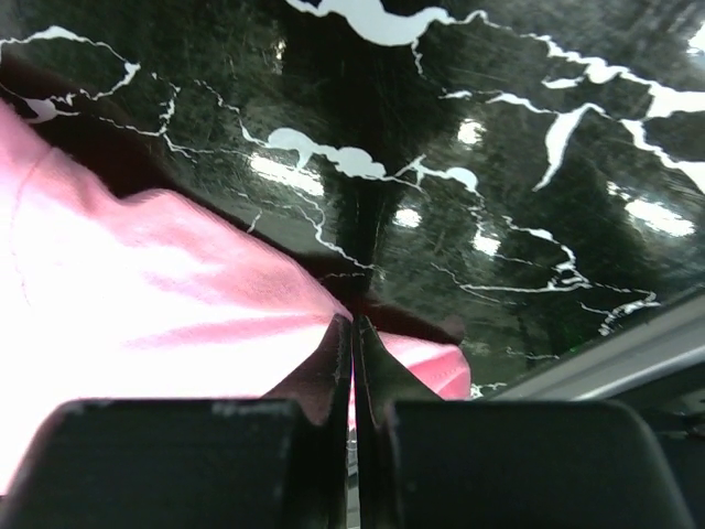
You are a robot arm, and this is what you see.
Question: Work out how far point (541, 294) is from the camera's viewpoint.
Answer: around 14.6 cm

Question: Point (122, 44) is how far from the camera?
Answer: around 8.3 cm

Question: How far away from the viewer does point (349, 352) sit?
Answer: around 11.1 cm

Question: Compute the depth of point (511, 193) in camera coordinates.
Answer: around 11.1 cm

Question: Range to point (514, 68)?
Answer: around 8.5 cm

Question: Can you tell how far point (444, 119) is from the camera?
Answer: around 9.4 cm

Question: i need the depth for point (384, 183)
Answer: around 11.0 cm

